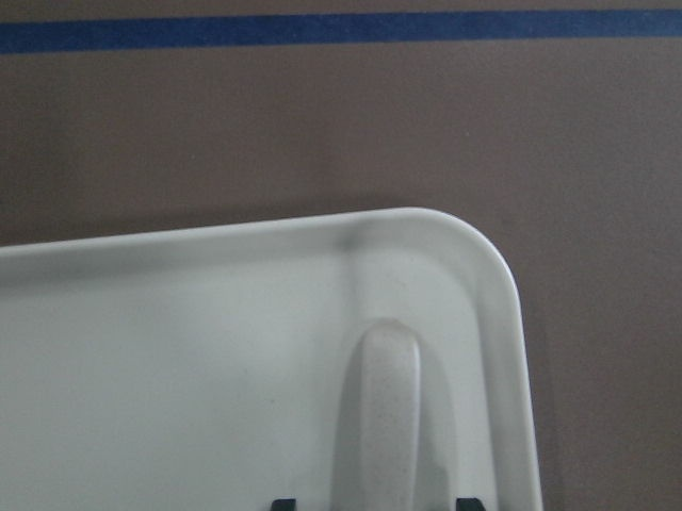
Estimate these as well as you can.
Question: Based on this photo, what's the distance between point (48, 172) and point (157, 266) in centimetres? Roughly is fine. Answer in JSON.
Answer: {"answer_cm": 4}

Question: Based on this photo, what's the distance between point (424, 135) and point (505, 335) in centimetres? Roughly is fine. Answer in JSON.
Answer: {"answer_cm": 7}

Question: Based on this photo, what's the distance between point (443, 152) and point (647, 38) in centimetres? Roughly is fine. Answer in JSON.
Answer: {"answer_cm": 8}

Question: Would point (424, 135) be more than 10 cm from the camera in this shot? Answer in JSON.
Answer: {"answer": true}

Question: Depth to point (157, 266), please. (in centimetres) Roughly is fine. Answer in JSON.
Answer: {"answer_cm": 15}

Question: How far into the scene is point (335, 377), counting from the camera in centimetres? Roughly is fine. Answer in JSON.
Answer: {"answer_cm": 16}

